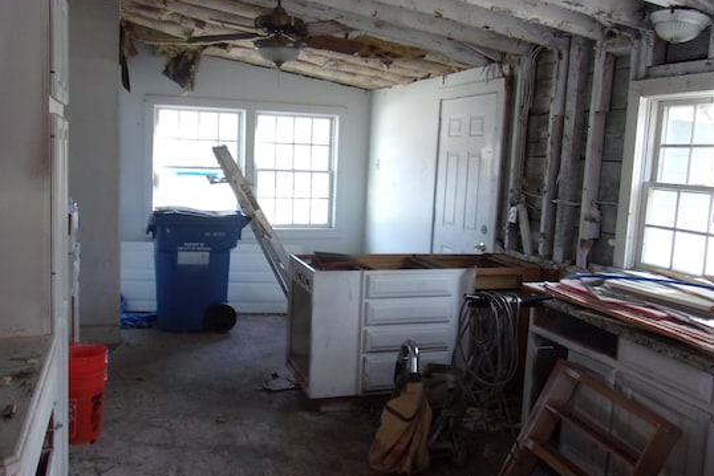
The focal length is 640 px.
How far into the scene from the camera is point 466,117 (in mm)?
5292

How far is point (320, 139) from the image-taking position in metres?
7.21

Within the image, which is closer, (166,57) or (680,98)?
(680,98)

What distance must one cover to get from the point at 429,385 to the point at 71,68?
3529mm

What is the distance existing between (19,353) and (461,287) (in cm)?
271

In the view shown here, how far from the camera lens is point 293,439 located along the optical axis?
3.57 metres

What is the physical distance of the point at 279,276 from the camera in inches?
187

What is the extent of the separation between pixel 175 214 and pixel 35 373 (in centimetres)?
347

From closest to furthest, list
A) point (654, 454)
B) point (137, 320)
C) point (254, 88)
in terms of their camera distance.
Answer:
point (654, 454) → point (137, 320) → point (254, 88)

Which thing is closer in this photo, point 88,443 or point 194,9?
point 88,443

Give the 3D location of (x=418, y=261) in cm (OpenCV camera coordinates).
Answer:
(43, 16, 444)

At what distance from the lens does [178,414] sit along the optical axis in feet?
12.5

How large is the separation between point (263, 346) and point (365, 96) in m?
3.30

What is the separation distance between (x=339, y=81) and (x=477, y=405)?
4.24 m

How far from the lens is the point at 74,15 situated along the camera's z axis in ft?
15.5

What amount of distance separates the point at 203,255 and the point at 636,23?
3.69m

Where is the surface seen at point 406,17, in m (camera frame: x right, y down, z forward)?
(0.33, -1.46, 4.22)

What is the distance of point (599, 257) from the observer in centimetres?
392

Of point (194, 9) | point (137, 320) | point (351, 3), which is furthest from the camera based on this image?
point (137, 320)

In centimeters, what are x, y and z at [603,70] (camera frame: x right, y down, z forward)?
(144, -98, 377)

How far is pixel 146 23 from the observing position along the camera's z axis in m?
5.39

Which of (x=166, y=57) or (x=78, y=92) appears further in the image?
(x=166, y=57)

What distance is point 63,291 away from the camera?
257cm
